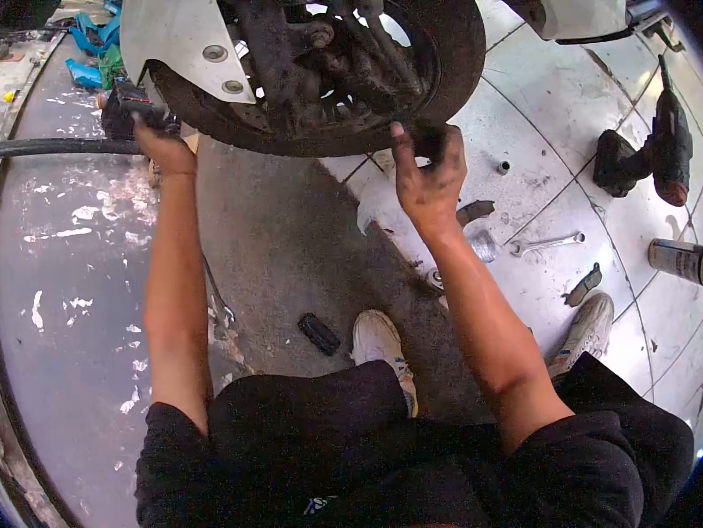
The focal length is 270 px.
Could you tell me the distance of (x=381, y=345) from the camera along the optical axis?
514 mm

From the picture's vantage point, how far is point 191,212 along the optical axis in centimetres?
31.0

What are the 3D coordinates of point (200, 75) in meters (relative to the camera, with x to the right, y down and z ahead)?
(-0.127, -0.164, 0.164)

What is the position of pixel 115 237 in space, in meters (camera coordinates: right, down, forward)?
(-0.742, -0.083, 0.614)

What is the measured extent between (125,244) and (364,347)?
2.524 ft

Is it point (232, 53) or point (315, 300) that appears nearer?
point (232, 53)

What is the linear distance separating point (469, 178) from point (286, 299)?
0.49 m

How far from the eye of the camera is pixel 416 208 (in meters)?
0.28

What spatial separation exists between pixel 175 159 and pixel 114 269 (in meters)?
0.55

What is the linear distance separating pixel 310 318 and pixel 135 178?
90.9 cm

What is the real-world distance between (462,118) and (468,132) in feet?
0.11

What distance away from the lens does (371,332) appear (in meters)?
0.53

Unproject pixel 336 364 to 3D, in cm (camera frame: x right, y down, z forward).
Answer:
(-3.4, 24.0, 61.8)

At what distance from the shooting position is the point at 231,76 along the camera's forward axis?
0.580 ft

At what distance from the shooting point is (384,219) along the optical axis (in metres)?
0.52

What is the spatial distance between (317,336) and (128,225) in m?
0.72

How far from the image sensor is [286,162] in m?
0.60

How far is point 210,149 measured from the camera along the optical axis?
27.36 inches

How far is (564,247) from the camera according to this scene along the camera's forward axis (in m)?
0.40
